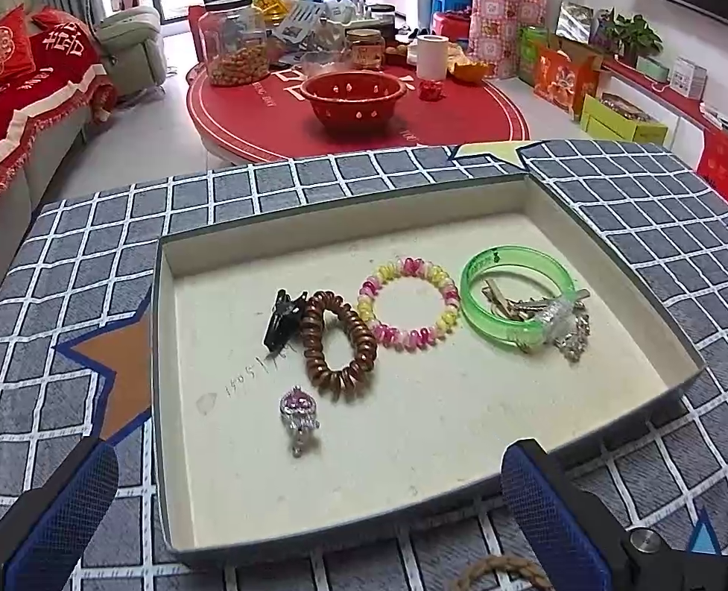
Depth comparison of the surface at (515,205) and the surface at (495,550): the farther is the surface at (515,205).
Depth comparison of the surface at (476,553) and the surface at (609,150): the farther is the surface at (609,150).
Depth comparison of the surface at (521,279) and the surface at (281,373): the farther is the surface at (521,279).
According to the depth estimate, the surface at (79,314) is 28.2 centimetres from the camera.
